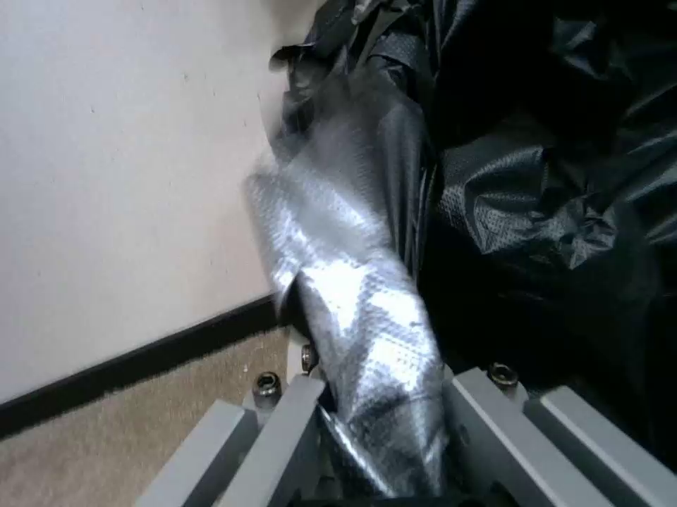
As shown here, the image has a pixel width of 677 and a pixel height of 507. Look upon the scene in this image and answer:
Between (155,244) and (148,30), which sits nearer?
(148,30)

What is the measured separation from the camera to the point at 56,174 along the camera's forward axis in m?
0.41

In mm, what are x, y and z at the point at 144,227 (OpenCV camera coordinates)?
(-260, -30, 463)

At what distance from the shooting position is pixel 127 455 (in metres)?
0.50

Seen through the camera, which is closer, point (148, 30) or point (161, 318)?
point (148, 30)

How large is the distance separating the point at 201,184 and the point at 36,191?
0.610 feet

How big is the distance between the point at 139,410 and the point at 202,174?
1.001ft

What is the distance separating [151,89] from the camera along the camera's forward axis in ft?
1.28

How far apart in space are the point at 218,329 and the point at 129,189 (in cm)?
21.0

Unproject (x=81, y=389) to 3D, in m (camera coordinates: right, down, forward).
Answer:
(-0.402, 0.155, 0.536)

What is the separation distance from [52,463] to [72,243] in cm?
26.3

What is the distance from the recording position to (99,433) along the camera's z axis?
0.52 metres

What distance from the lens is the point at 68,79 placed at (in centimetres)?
36.6

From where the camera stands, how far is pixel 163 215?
46.3cm

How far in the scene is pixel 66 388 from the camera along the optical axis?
52.7cm

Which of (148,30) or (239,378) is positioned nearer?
(148,30)

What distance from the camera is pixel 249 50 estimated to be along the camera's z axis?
15.80 inches

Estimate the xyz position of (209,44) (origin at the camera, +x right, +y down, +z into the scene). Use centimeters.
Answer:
(-14.5, -18.1, 38.8)

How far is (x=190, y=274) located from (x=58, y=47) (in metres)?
0.25

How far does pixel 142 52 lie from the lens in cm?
37.3

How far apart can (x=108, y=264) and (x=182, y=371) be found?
173 mm
